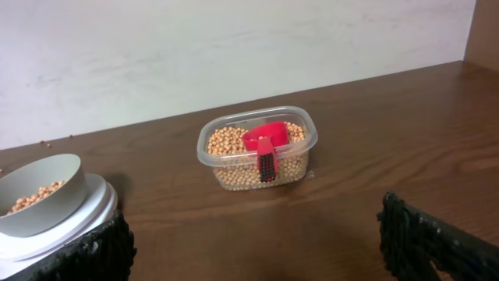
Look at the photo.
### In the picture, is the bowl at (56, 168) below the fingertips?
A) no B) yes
A

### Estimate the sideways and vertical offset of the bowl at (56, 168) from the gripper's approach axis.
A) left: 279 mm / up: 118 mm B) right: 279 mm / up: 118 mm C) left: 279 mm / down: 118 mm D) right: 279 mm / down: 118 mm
C

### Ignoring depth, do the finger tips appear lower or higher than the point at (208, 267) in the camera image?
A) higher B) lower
A

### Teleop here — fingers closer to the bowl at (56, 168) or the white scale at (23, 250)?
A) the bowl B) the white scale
B

